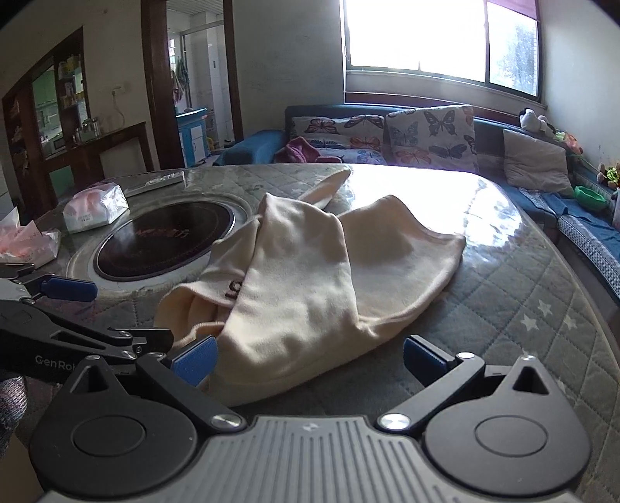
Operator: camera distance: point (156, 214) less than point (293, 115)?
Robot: yes
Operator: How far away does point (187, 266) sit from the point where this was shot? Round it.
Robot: approximately 0.3 metres
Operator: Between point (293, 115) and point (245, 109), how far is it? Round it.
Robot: approximately 0.4 metres
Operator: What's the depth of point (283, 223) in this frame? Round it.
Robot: approximately 0.3 metres
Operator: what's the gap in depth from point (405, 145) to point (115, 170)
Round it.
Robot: approximately 0.6 metres
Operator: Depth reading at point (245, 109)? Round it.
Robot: approximately 1.9 metres
